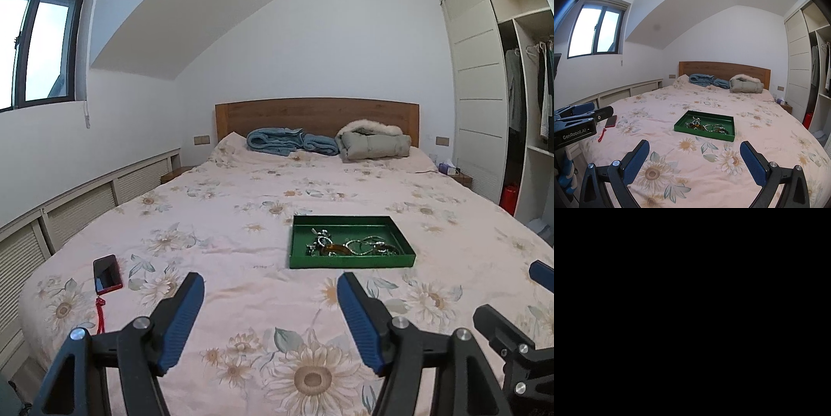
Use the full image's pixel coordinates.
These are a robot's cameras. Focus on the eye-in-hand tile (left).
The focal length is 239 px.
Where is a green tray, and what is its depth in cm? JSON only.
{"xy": [352, 261], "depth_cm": 49.6}
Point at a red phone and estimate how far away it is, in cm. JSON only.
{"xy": [107, 274], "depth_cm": 49.8}
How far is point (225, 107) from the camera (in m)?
2.016
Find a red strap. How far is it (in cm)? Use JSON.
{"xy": [100, 317], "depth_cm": 37.0}
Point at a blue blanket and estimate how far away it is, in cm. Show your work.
Position in the image: (286, 140)
Edge pixels: (246, 140), (302, 142)
Apparent size = √((302 - 246)² + (142 - 140)²) = 56 px
Actual size ≈ 41.6 cm
Depth = focal length · actual size / apparent size = 239 · 41.6 / 56 = 177.5 cm
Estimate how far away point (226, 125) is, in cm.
207.1
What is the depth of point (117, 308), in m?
0.405
